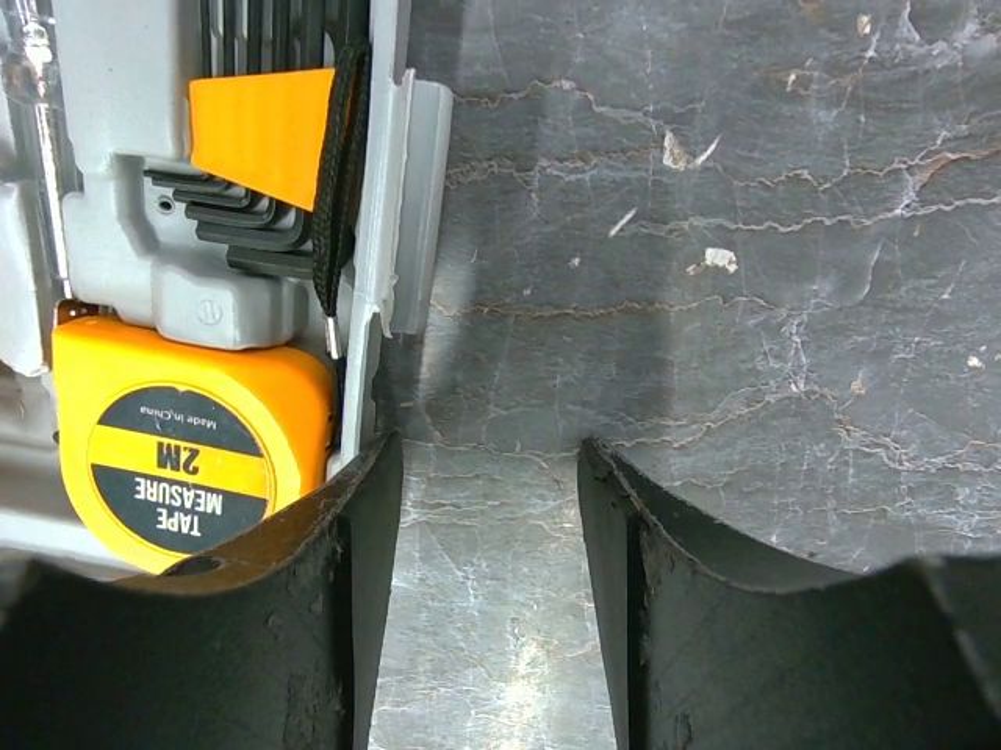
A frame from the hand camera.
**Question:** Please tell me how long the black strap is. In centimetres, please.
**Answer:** 4.9cm

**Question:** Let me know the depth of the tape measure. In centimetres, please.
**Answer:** 13.0cm

